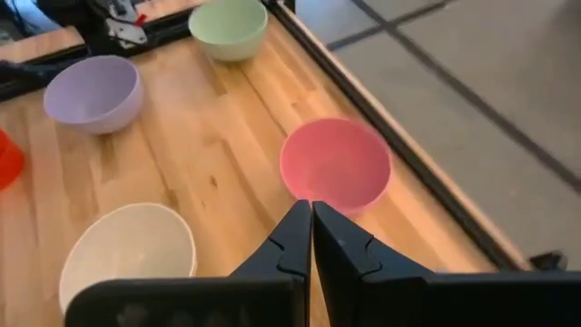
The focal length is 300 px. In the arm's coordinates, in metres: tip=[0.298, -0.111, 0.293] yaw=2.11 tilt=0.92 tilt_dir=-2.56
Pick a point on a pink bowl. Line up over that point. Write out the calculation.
Pink bowl: pixel (336, 163)
Where the gripper would land: (310, 308)
Gap right in the picture ≈ 0.047 m
Gap up in the picture ≈ 0.200 m
Picture right, in the arm's axes = (cos(yaw), sin(yaw)) = (cos(2.11), sin(2.11)) = (-0.513, 0.858)
Picture up, in the arm's axes = (-sin(yaw), cos(yaw)) = (-0.858, -0.513)
Move = gap right × picture right + gap up × picture up = 0.047 × (-0.513, 0.858) + 0.200 × (-0.858, -0.513) = (-0.196, -0.062) m
Target = tip + move = (0.298, -0.111) + (-0.196, -0.062) = (0.102, -0.173) m
Length of the move = √((-0.196)² + (-0.062)²) = 0.206 m
Lined up to begin with (within 0.02 m)? 0.206 ≥ 0.02, so no
